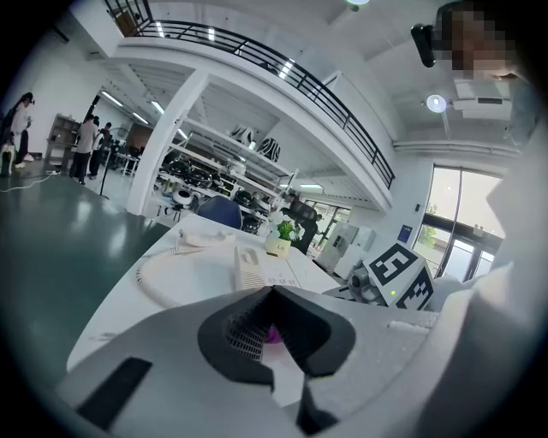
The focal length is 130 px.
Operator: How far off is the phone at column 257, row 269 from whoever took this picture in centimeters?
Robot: 27cm
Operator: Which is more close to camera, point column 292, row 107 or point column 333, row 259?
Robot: point column 292, row 107
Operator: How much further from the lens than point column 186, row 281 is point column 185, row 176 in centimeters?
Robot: 142cm
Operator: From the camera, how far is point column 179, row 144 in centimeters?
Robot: 167cm
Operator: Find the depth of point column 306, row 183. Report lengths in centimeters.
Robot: 441cm
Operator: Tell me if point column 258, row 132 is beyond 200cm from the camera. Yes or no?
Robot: yes
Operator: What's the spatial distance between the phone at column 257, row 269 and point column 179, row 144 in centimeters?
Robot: 245cm
